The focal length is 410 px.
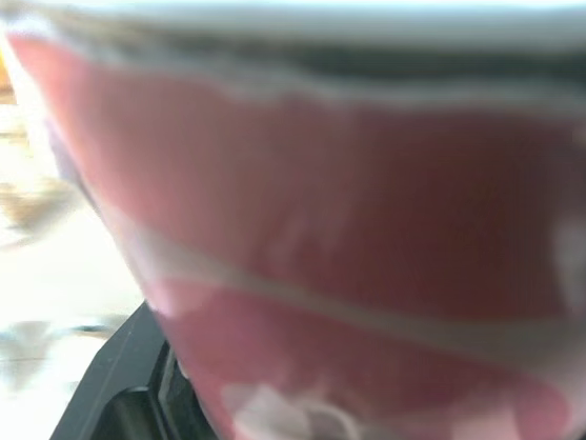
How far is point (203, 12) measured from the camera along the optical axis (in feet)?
0.313

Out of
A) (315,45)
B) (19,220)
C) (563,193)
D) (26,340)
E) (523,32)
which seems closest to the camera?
(563,193)

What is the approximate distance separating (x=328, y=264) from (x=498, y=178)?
0.064ft

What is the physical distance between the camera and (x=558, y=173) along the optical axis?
37 mm

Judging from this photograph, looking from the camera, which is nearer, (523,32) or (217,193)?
(217,193)

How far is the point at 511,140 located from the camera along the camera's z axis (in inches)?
1.40

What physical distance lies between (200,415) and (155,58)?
0.055 m

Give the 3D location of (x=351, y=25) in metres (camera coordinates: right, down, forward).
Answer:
(0.015, -0.048, 0.102)

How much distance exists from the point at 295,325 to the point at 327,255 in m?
0.013

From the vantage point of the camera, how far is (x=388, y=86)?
45 millimetres

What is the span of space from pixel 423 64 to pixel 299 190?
3.0 cm

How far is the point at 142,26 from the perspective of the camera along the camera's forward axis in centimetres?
7.8

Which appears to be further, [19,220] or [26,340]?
[19,220]

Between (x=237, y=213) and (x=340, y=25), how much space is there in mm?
73

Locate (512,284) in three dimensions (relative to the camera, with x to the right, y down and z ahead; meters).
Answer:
(0.024, 0.007, 0.044)

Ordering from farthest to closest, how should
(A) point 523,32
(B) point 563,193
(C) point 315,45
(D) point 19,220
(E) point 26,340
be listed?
(D) point 19,220, (E) point 26,340, (A) point 523,32, (C) point 315,45, (B) point 563,193

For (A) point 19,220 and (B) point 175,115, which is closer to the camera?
(B) point 175,115

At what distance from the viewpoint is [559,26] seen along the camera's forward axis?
106 millimetres

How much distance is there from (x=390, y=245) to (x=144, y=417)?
0.150 feet

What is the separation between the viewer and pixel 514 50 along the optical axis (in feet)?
0.255

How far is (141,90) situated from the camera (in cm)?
4.5

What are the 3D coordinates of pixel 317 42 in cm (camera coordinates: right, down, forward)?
(0.5, -3.3, 7.6)

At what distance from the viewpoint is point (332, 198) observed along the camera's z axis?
0.139 feet
